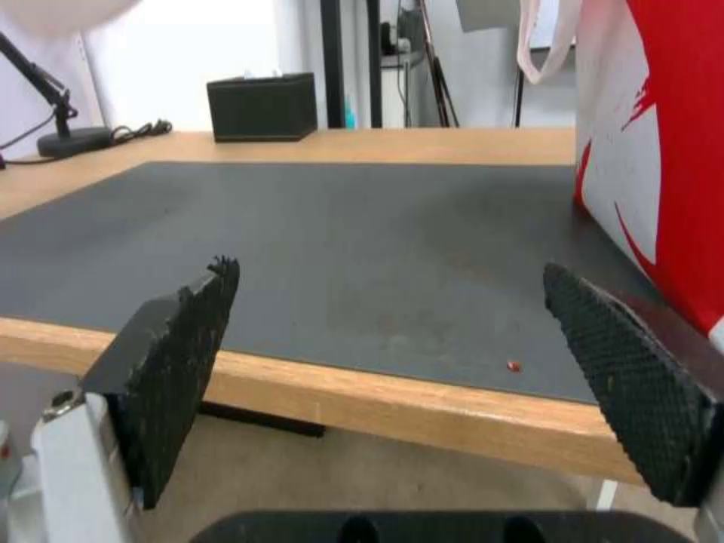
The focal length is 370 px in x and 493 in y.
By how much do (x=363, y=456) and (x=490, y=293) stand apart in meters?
1.012

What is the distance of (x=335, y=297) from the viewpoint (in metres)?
0.316

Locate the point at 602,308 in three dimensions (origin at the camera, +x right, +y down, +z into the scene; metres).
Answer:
(0.065, 0.007, 0.101)

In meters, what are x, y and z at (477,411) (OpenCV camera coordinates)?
(0.066, 0.061, 0.214)

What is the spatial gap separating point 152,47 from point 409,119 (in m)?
1.432

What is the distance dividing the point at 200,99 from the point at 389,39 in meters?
1.356

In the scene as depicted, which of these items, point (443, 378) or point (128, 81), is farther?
point (128, 81)

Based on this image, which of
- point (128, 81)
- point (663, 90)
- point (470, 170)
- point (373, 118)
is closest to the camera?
point (663, 90)

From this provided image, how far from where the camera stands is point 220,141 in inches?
31.91

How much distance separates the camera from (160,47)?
35.74 inches

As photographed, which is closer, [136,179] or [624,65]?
[624,65]

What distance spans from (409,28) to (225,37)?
6.439 ft

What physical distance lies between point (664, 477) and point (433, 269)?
265 millimetres

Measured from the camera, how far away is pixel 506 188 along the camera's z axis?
492 mm

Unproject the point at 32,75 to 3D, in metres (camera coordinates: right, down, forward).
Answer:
(-0.724, -0.320, 0.798)

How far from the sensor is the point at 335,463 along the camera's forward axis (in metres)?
1.201

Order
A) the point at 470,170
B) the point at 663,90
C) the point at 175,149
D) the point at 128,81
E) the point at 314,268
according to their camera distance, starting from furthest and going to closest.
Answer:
the point at 128,81 > the point at 175,149 > the point at 470,170 > the point at 314,268 > the point at 663,90

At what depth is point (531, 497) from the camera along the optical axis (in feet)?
3.487

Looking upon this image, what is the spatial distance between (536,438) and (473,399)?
0.122 feet

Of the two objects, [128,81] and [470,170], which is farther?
[128,81]

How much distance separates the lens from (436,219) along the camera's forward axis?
42.7 centimetres

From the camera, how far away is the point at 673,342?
0.278ft

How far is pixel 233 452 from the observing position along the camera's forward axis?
1.272 metres
